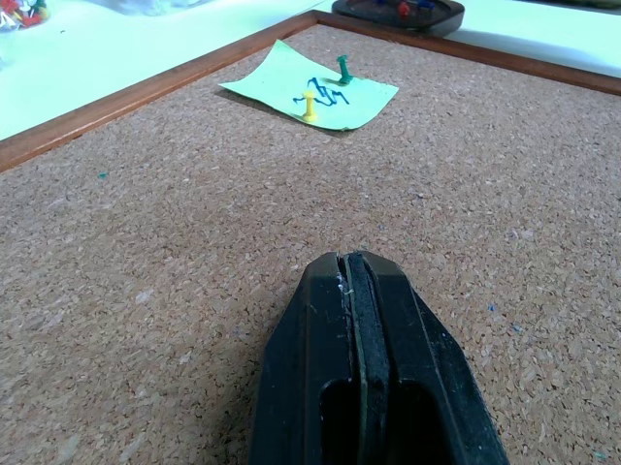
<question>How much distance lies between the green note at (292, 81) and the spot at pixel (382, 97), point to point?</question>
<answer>4.7 cm</answer>
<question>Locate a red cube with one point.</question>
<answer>can't see any red cube</answer>
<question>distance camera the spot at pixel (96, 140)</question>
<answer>16.2 cm</answer>
